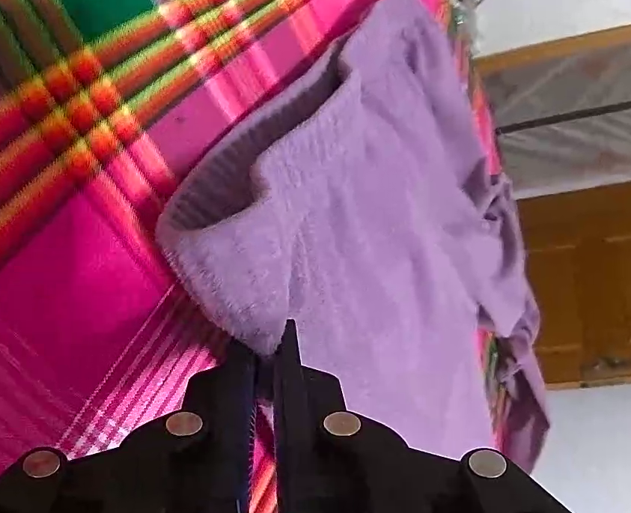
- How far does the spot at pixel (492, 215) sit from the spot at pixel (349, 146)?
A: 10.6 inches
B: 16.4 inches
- A
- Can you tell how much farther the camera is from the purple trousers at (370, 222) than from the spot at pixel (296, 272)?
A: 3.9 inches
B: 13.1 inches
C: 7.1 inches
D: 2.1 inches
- D
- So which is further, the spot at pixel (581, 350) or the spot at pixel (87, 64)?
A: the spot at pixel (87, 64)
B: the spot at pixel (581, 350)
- B
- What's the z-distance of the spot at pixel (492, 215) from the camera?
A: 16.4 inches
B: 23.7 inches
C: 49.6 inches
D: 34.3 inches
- A
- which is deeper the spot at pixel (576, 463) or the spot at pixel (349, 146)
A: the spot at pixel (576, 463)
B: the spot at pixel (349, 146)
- A
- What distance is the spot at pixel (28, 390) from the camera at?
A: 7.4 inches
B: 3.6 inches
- B
